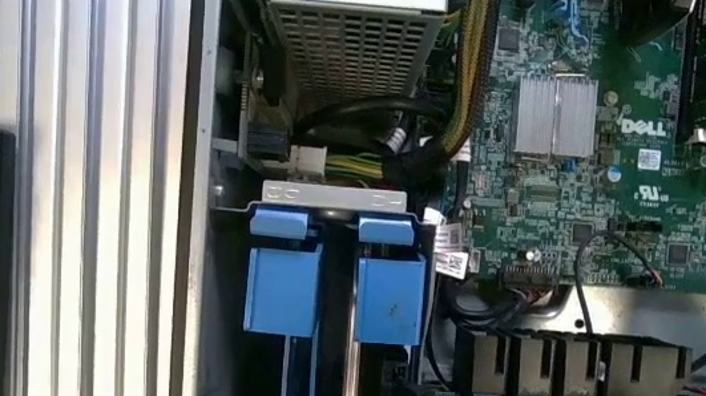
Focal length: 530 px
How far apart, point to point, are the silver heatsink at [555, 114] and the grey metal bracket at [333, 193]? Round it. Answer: 7 inches
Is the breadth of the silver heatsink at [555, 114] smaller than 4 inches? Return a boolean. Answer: true
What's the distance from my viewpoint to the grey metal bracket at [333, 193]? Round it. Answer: 6 inches
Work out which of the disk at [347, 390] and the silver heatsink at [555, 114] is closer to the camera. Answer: the disk
